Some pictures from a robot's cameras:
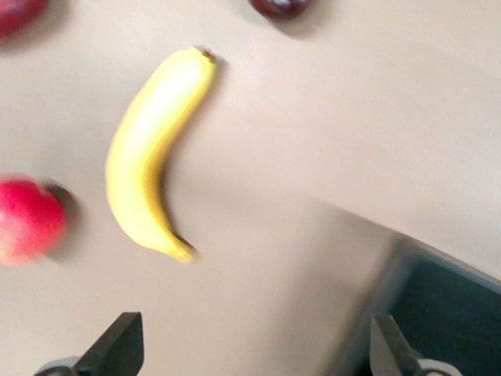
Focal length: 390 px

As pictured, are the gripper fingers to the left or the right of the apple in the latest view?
Right.
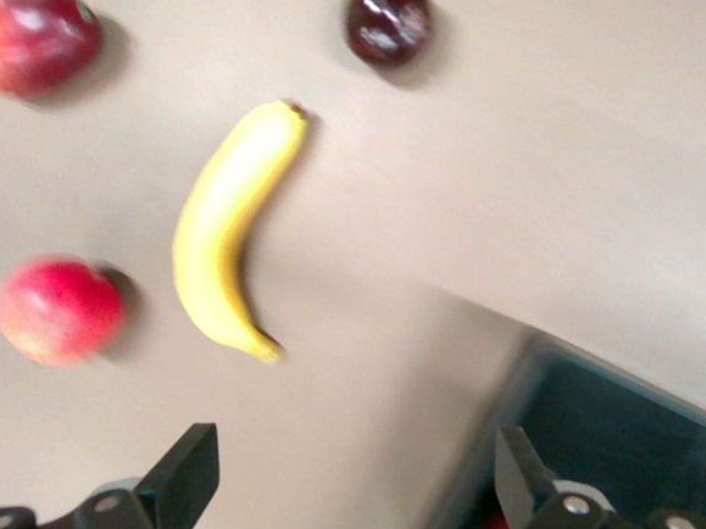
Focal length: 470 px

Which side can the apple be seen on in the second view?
Left.
